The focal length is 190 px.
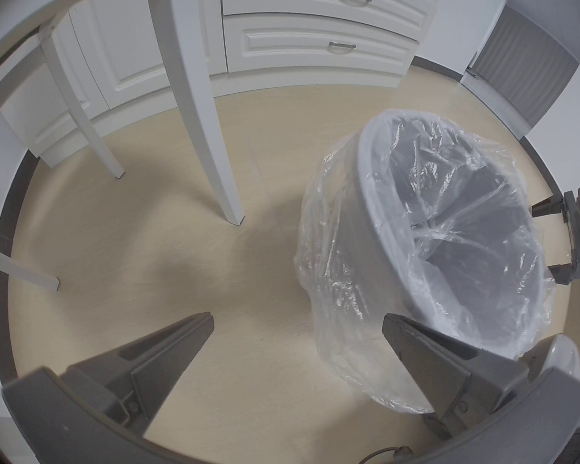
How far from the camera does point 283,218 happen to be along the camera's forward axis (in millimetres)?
354

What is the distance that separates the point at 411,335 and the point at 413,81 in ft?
4.62

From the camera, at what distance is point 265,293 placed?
0.30 m

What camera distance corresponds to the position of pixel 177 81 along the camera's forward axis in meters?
0.11

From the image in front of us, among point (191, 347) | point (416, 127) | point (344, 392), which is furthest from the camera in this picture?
point (344, 392)

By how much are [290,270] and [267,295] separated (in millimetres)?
57

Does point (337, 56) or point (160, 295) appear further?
point (337, 56)

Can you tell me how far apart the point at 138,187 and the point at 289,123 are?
42.8 cm

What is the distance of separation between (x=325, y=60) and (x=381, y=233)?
0.74m

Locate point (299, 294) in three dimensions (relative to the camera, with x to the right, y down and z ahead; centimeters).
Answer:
(1.5, 10.4, 30.0)

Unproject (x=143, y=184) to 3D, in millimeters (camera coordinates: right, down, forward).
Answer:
(-349, -110, 364)

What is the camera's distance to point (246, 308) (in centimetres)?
28.4

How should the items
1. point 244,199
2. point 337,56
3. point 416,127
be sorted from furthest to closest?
point 337,56
point 244,199
point 416,127

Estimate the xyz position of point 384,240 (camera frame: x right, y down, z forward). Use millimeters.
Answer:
(49, 5, 90)

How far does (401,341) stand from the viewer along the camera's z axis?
0.236 ft

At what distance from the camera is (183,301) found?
10.96 inches

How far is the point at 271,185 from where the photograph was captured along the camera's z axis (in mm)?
384

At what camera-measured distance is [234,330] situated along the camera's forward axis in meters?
0.27

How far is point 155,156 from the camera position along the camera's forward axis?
1.314 feet

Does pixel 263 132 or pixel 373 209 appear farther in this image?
pixel 263 132

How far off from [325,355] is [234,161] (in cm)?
43.1

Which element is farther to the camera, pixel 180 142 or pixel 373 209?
pixel 180 142

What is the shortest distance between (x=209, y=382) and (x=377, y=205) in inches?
13.22
